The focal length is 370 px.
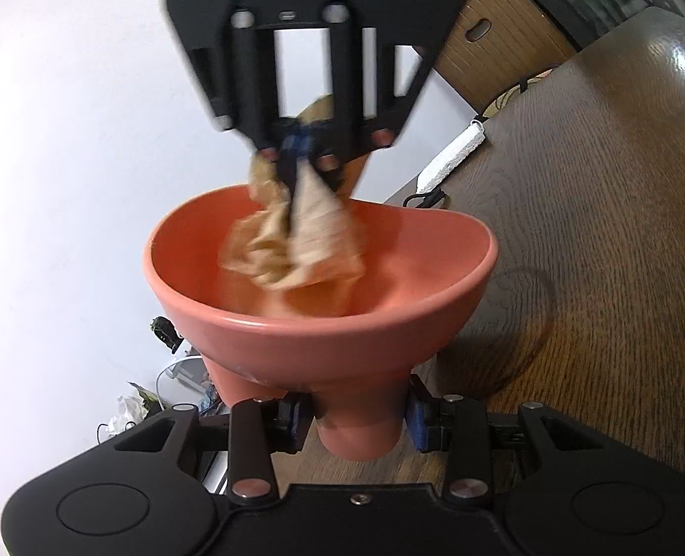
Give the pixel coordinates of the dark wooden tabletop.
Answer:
[650, 224]

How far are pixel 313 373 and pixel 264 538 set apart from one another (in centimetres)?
5.7

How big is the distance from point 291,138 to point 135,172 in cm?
78.7

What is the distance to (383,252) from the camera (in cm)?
19.3

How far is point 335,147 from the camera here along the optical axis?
12.8 centimetres

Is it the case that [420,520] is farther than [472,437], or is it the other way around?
[472,437]

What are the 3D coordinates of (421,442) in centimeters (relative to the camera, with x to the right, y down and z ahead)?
(2.4, 5.1, 10.4)

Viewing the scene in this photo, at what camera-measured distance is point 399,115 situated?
0.12 metres

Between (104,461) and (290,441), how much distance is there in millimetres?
61

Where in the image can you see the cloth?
(303, 244)

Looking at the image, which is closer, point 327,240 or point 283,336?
point 283,336

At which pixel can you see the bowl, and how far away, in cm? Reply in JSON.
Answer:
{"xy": [323, 343], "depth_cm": 9.1}

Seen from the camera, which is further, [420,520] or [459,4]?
[459,4]

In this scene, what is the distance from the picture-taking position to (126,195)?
74.0 centimetres

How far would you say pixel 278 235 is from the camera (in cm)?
14.8

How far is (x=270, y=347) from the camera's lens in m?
0.09

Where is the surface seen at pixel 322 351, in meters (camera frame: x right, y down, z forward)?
(-0.005, 0.019, 0.093)

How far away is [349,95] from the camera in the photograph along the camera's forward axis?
111 millimetres

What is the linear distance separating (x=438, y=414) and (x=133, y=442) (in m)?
0.09

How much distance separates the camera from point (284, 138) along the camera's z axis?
133mm
